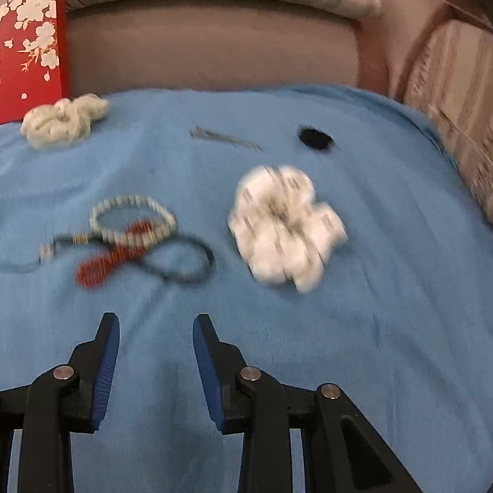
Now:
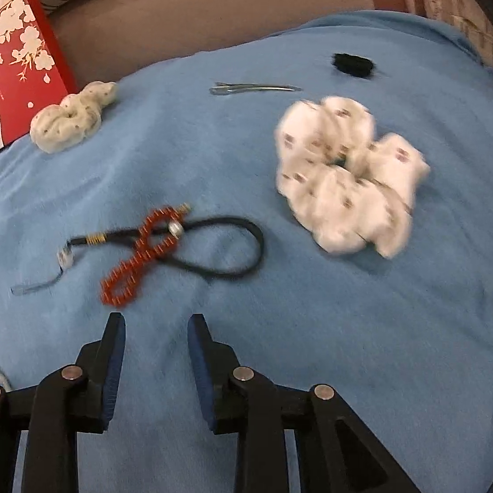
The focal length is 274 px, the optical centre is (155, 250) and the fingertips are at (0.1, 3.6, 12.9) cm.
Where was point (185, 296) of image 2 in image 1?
[144, 291]
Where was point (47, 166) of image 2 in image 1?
[33, 160]
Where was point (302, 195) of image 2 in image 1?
[247, 235]
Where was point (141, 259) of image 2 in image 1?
[115, 260]
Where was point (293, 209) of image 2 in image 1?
[238, 243]
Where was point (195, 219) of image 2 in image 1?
[163, 236]
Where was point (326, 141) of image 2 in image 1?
[274, 202]
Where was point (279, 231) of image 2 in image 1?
[224, 255]
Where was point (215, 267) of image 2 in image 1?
[171, 273]
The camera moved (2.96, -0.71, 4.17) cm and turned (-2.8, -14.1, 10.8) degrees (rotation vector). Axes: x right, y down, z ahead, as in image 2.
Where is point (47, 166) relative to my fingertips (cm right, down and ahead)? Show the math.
In image 1: (33, 160)
Lens distortion: too large to triangulate
Depth: about 28.7 cm
Right of the camera: about -12.4 cm
Down from the camera: about -9.8 cm
Offset = (right, down, depth) - fingertips = (-12.4, -9.8, 28.7) - (0.1, 3.6, 12.9) = (-12.5, -13.4, 15.8) cm
Is that point where the fingertips would close? no
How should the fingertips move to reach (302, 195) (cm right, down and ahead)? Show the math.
In image 1: (247, 235)
Lens distortion: too large to triangulate
Depth: about 12.6 cm
Right of the camera: about 7.7 cm
Down from the camera: about -2.9 cm
Offset = (right, down, depth) - fingertips = (7.7, -2.9, 12.6) - (0.1, 3.6, 12.9) = (7.6, -6.5, -0.3) cm
Is that point where the fingertips would close? no
